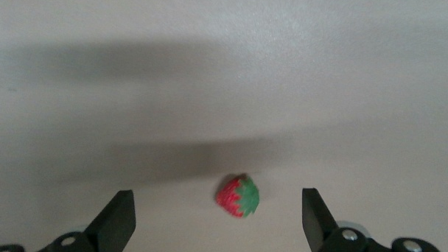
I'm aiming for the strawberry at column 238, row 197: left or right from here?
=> Right
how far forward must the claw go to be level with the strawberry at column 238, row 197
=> 2.1 in
